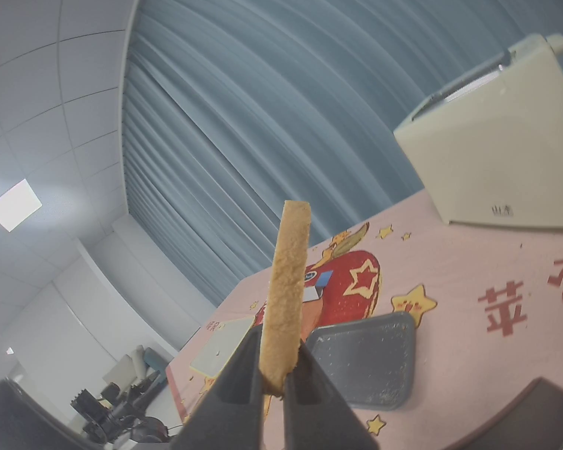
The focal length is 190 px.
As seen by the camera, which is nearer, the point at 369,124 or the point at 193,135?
the point at 369,124

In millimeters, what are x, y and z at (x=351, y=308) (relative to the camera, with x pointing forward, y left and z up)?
(273, -108, -128)

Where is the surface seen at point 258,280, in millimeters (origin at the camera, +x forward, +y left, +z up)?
(772, 93, -230)

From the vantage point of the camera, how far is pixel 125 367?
2.102 m

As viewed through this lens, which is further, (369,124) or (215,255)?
(215,255)

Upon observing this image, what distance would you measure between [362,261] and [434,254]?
0.475ft

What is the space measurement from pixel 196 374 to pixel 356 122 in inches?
42.94

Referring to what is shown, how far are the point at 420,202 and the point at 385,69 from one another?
629 mm

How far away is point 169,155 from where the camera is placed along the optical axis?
1557mm

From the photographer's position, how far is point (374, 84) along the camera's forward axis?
2.105 ft

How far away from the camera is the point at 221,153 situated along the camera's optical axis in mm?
1253

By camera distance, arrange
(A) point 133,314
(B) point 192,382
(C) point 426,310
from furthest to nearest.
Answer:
(A) point 133,314 > (B) point 192,382 > (C) point 426,310

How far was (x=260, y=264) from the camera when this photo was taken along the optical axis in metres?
1.794

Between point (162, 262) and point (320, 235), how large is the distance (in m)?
3.501

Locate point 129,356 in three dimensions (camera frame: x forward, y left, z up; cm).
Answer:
(239.0, 266.9, -233.2)

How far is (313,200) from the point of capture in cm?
112.4

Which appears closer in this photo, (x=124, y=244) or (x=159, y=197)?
(x=159, y=197)

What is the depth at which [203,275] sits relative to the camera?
282.9 cm

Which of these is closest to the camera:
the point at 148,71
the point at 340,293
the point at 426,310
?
the point at 426,310

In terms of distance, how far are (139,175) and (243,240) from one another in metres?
1.796

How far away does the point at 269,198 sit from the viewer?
4.094 feet

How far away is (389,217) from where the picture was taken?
1.338ft

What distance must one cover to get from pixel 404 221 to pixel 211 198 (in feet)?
5.012
